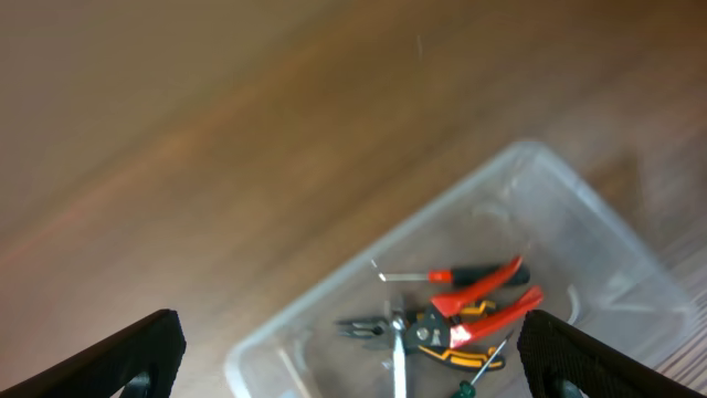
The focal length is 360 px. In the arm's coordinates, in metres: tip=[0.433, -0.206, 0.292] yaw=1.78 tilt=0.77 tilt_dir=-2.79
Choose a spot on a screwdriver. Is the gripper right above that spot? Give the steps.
Screwdriver: pixel (460, 275)
Where the gripper would land: (390, 316)
Offset right in the image ≈ 0.072 m
Offset up in the image ≈ 0.041 m
Image right, in the arm's axes = (cos(yaw), sin(yaw)) = (cos(1.78), sin(1.78)) = (-0.208, 0.978)
Image up, in the arm's axes = (-sin(yaw), cos(yaw)) = (-0.978, -0.208)
Move = offset right * image right + offset up * image up = 0.072 * (-0.208, 0.978) + 0.041 * (-0.978, -0.208) = (-0.055, 0.062) m
New position = tip + move = (0.433, -0.206) + (-0.055, 0.062) = (0.378, -0.144) m
Distance to move = sqrt((-0.055)^2 + 0.062^2) = 0.083 m
Lined up (within 0.02 m)? 0.083 >= 0.02, so no
